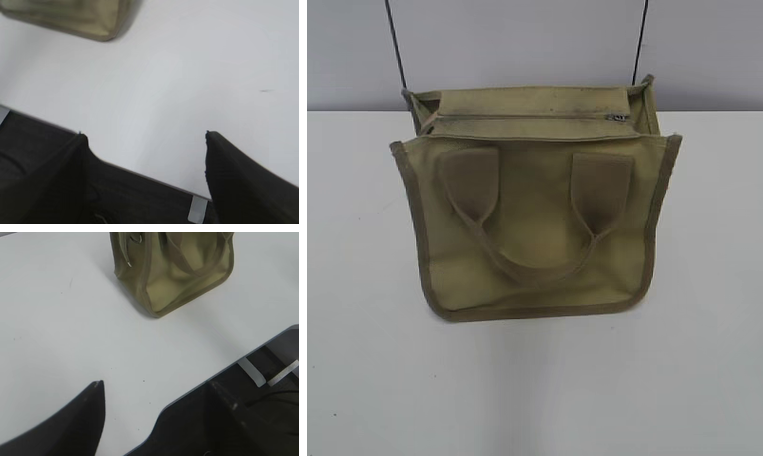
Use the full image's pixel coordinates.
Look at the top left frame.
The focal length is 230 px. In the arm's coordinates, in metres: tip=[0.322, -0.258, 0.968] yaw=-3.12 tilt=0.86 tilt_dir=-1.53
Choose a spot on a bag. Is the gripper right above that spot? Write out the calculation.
Bag: at (85, 19)
Going straight down, the gripper lands at: (149, 201)
Gap right in the picture ~ -0.100 m
Gap up in the picture ~ 0.252 m
Picture right, in the arm's axes = (cos(yaw), sin(yaw)) = (cos(-3.12), sin(-3.12)) = (-1.000, -0.022)
Picture up, in the arm's axes = (-sin(yaw), cos(yaw)) = (0.022, -1.000)
Move = gap right * picture right + gap up * picture up = -0.100 * (-1.000, -0.022) + 0.252 * (0.022, -1.000) = (0.106, -0.250) m
New position = tip + move = (0.322, -0.258) + (0.106, -0.250) = (0.428, -0.508) m
Length of the move = sqrt(0.106**2 + (-0.250)**2) = 0.272 m
Lined up (within 0.02 m)? 0.272 >= 0.02, so no
